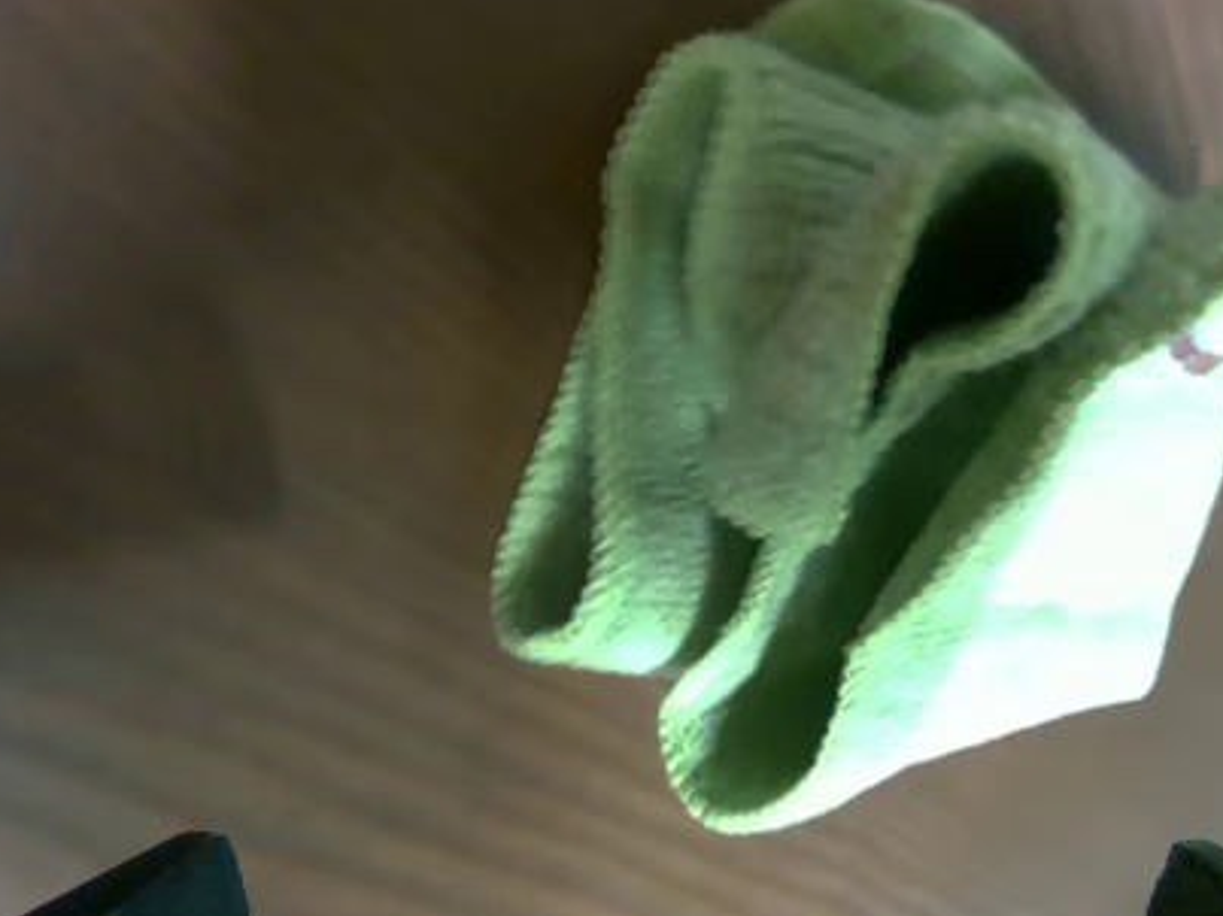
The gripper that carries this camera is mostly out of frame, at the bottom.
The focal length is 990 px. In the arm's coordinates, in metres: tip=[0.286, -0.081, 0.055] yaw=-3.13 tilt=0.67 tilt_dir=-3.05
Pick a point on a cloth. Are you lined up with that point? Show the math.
Cloth: at (717, 550)
Going straight down, the gripper lands at: (386, 619)
Error right in the image: about 0.037 m
Error up in the image: about 0.012 m
Image right, in the arm's axes = (cos(yaw), sin(yaw)) = (cos(-3.13), sin(-3.13)) = (-1.000, -0.012)
Image up, in the arm's axes = (-sin(yaw), cos(yaw)) = (0.012, -1.000)
Move = error right * image right + error up * image up = 0.037 * (-1.000, -0.012) + 0.012 * (0.012, -1.000) = (-0.037, -0.012) m
New position = tip + move = (0.286, -0.081) + (-0.037, -0.012) = (0.249, -0.093) m
Distance to move = sqrt((-0.037)^2 + (-0.012)^2) = 0.039 m
Lined up (within 0.02 m)? 0.039 >= 0.02, so no
